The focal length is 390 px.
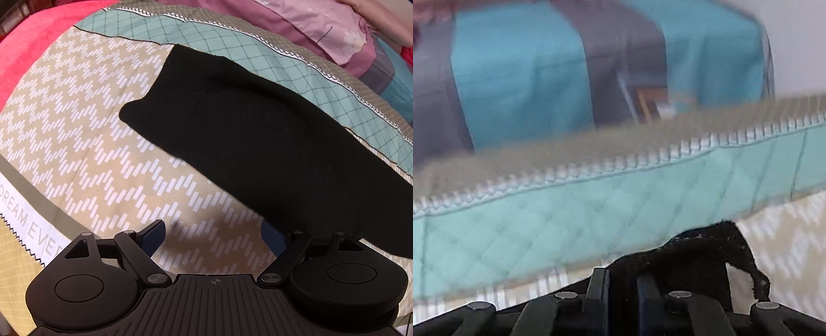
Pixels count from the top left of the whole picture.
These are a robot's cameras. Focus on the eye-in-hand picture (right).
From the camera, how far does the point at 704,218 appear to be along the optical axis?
270mm

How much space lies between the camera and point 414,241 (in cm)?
26.7

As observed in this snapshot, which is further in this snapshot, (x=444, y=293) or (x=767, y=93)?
(x=767, y=93)

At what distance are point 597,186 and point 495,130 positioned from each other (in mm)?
521

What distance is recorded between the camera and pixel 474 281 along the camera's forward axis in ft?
0.787

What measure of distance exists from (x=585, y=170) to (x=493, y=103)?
489 millimetres

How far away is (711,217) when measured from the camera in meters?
0.269

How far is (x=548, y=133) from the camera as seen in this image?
0.795 meters

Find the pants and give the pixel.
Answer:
(712, 247)

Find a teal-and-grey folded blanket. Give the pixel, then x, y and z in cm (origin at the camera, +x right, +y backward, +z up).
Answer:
(558,58), at (-11.6, -74.5, 21.2)

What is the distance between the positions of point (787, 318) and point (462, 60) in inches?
30.00

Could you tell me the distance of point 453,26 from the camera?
0.887 metres

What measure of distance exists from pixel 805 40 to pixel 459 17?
2.721 ft

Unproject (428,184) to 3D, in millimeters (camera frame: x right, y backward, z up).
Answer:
(-167, -320, -13)

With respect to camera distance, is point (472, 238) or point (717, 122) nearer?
point (472, 238)

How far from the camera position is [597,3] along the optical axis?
3.157 feet

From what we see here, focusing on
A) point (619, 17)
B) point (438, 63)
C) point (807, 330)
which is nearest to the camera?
point (807, 330)

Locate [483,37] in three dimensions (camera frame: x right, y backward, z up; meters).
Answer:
(-0.294, -0.800, 0.283)

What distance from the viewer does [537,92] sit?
754mm
